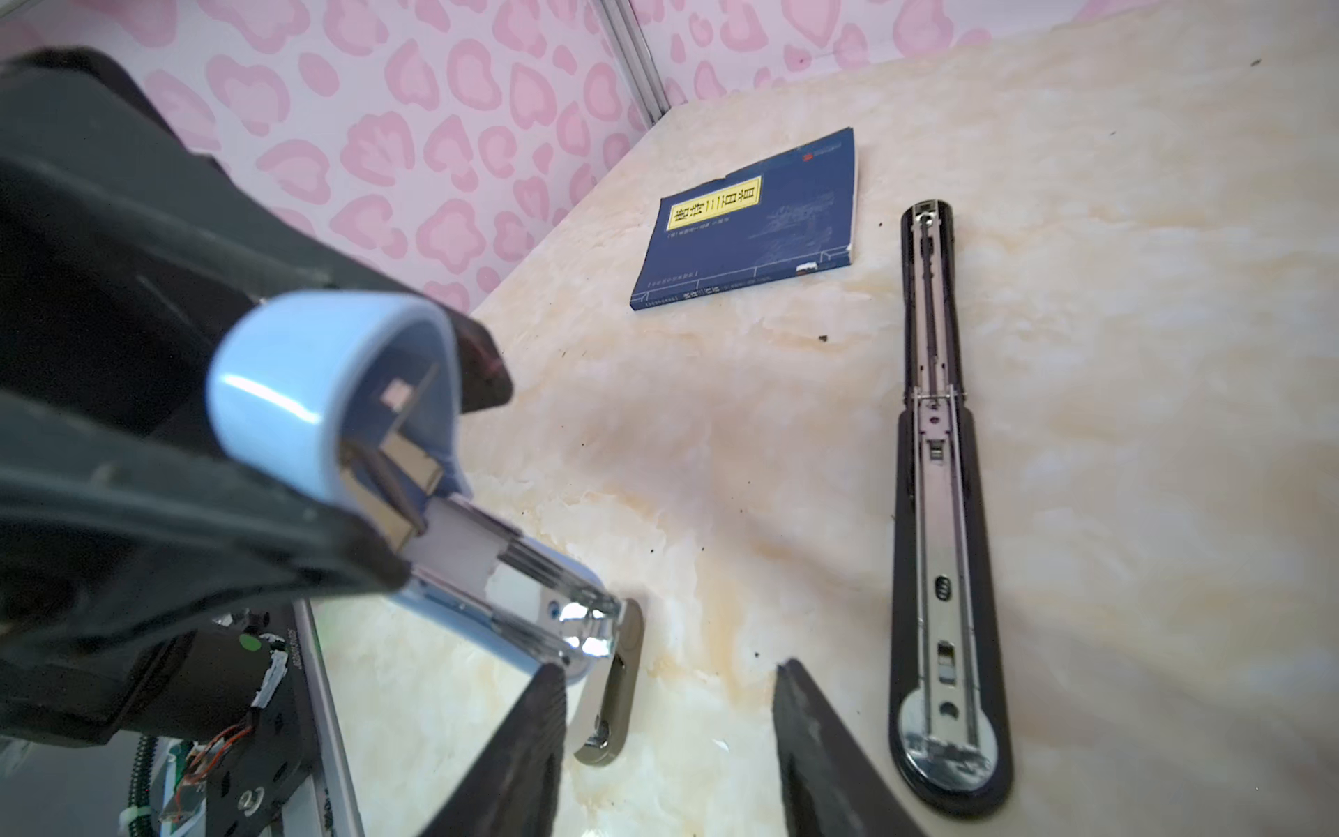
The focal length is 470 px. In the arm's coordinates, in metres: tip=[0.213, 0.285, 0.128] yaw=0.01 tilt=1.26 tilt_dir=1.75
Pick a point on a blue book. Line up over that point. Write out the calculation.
Blue book: at (764, 224)
Going straight down, the gripper lands at: (660, 687)
Error right in the image ~ 0.042 m
Error up in the image ~ 0.340 m
Image right, in the arm's axes = (cos(yaw), sin(yaw)) = (cos(0.01), sin(0.01)) = (1.000, 0.010)
Image up, in the arm's axes = (-sin(yaw), cos(yaw)) = (-0.010, 1.000)
Move = error right * image right + error up * image up = 0.042 * (1.000, 0.010) + 0.340 * (-0.010, 1.000) = (0.039, 0.340) m
Target = tip + move = (0.213, 0.285) + (0.039, 0.340) = (0.252, 0.625) m
Distance to move = sqrt(0.039**2 + 0.340**2) = 0.342 m
Already lined up (within 0.02 m)? 0.342 >= 0.02, so no
